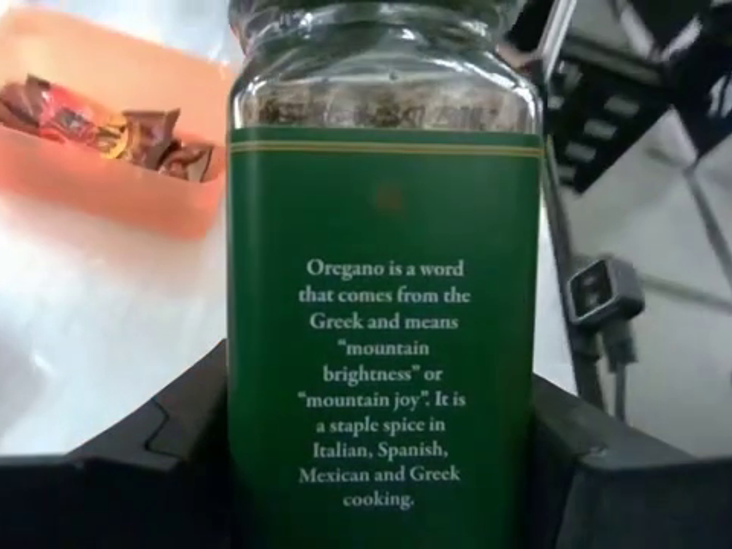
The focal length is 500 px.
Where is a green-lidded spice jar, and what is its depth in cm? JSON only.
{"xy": [386, 112], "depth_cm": 6.2}
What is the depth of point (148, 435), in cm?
6.3
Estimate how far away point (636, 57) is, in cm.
67.9
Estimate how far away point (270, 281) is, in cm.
6.3
